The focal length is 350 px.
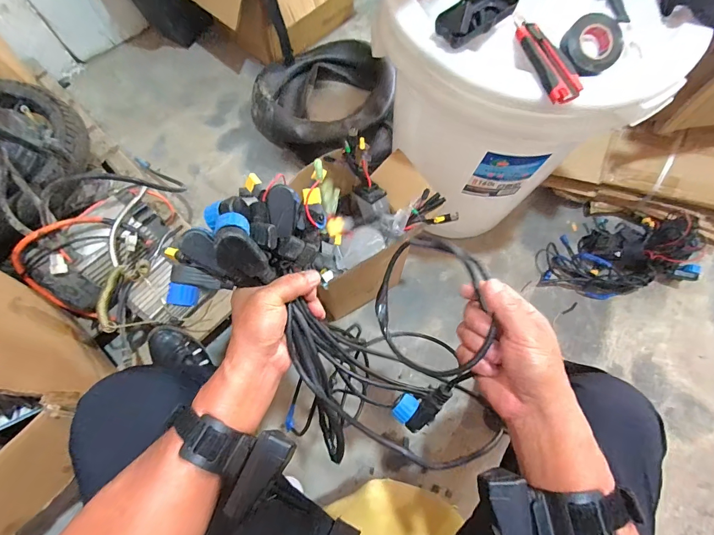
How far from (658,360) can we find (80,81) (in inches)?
71.82

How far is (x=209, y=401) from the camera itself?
31.3cm

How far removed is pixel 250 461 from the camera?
1.008 feet

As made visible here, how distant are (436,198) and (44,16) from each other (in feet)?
4.093

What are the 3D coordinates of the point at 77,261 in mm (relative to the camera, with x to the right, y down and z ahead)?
(-531, -12, 673)

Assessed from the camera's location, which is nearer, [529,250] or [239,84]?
[529,250]

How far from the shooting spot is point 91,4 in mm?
1072

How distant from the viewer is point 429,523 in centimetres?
52.0

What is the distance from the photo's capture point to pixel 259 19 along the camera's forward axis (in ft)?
3.267

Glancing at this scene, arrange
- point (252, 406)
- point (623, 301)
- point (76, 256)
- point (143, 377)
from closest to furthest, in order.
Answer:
point (252, 406), point (143, 377), point (76, 256), point (623, 301)

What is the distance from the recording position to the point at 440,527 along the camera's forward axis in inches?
20.37

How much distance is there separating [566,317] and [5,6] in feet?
5.412

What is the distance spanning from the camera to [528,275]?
0.914 metres

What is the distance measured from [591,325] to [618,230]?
27.9cm

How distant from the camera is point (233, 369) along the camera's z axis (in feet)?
1.062

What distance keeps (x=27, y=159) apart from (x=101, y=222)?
0.166 m

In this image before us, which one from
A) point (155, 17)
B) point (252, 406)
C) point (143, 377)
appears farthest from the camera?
point (155, 17)

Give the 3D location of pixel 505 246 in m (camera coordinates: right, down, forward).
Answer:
(0.394, -0.056, 0.939)

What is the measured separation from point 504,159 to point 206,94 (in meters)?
0.980

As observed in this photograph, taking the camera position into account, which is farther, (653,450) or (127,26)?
(127,26)

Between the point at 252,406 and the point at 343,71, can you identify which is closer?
the point at 252,406

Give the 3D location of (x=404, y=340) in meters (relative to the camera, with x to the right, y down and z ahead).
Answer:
(0.116, 0.178, 0.868)

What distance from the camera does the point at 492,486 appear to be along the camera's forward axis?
27.3 centimetres
